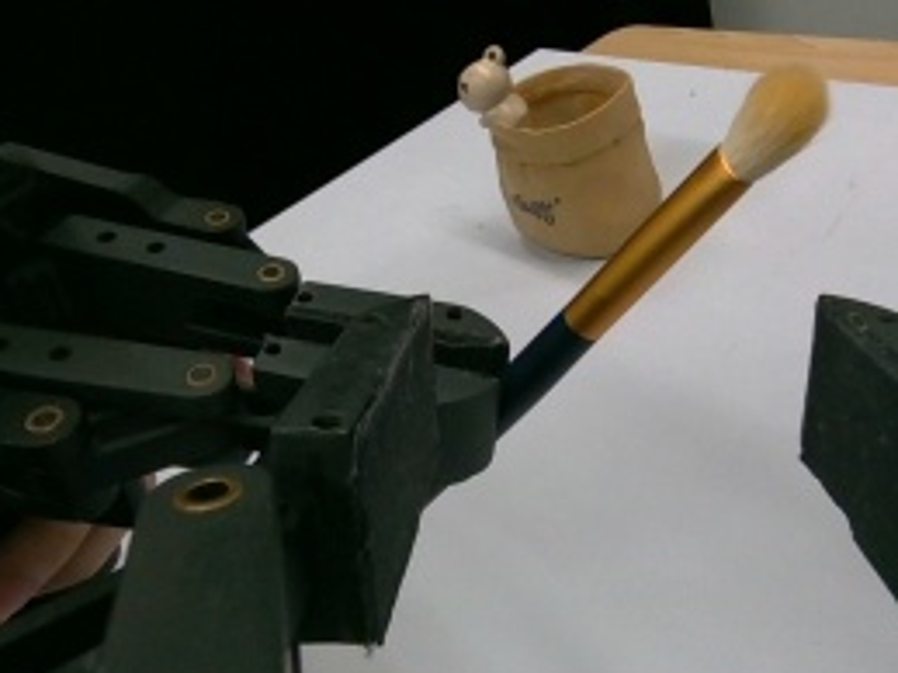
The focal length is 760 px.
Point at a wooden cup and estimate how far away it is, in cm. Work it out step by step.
Position in the image: (577, 168)
Edge pixels: (499, 182), (647, 144)
Size in pixels = √((647 − 499)² + (182 − 144)²) = 153 px
Real size ≈ 7.7 cm
Distance = focal length × real size ÷ size in pixels = 760 × 7.7 ÷ 153 = 38.2 cm
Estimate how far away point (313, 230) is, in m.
0.516
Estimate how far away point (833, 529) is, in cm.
23.5
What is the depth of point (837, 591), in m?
0.219
